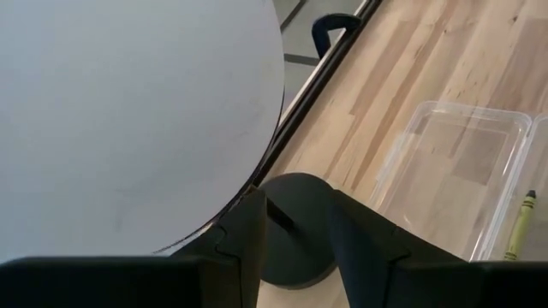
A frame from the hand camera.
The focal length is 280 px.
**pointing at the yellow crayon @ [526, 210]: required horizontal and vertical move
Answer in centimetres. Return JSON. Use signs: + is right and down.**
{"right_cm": 25.4, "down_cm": 9.7}

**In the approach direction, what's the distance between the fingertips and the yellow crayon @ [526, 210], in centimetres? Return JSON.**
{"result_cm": 15.8}

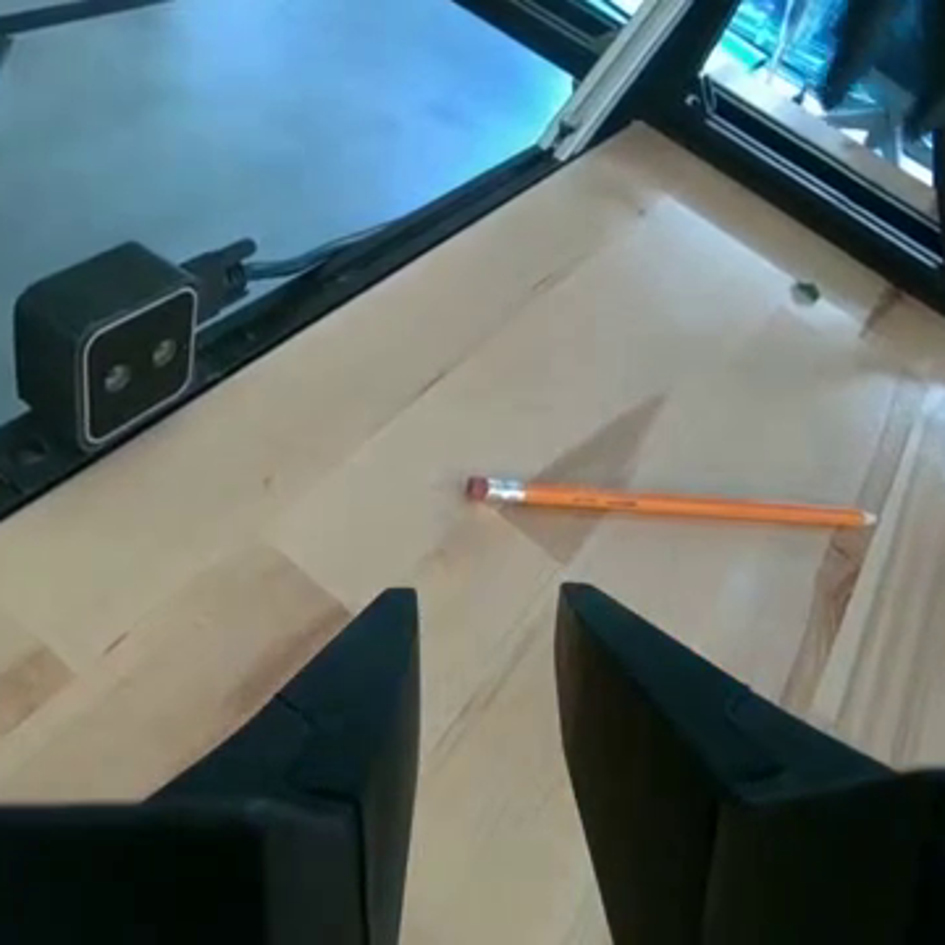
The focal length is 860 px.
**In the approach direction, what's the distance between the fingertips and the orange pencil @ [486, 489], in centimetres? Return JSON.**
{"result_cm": 18.7}

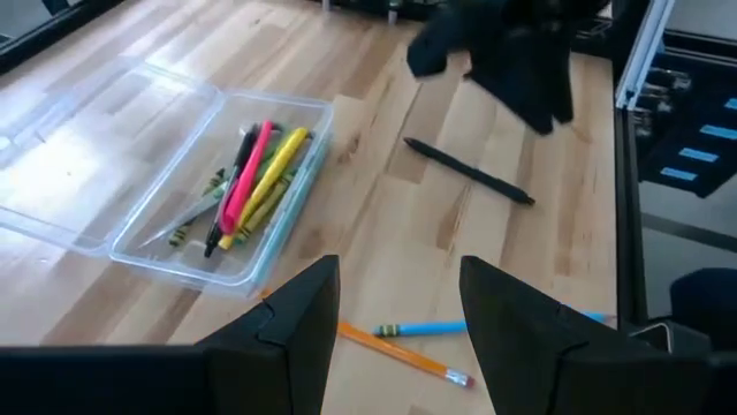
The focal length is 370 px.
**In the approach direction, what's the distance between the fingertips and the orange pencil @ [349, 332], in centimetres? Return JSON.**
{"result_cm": 13.3}

